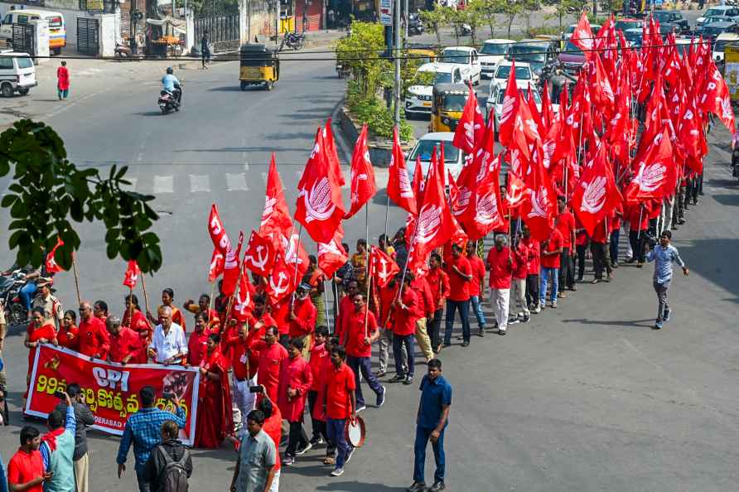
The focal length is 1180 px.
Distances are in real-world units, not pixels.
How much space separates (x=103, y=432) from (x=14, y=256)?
8.95 m

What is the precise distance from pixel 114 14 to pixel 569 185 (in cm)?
3686

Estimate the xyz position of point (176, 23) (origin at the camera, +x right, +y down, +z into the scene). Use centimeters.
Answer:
(-958, -1106, 5872)

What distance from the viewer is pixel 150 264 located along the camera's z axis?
646 centimetres

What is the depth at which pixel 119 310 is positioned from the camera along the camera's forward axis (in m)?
18.4

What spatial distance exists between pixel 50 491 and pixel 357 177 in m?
6.64

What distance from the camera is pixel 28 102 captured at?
129 feet

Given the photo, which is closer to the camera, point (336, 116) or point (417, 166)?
point (417, 166)

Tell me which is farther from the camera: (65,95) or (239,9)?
(239,9)

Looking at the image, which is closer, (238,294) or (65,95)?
(238,294)

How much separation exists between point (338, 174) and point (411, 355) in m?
2.47

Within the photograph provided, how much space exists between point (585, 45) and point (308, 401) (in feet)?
67.1

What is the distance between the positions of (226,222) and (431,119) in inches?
483

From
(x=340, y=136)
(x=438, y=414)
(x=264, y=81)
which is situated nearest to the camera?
(x=438, y=414)

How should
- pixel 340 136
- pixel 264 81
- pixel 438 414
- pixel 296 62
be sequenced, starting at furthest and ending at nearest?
1. pixel 296 62
2. pixel 264 81
3. pixel 340 136
4. pixel 438 414

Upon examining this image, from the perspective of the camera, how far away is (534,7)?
63406 mm

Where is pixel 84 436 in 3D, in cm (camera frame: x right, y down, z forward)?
(-271, 182, 1126)

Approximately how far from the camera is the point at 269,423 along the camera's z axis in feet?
35.4

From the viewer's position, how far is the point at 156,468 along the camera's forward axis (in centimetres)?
976

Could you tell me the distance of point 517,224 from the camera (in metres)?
19.1

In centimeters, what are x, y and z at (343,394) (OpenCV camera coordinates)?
(-26, 151, 1198)

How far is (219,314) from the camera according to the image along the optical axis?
1527 centimetres

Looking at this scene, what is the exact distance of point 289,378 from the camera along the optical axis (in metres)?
12.2
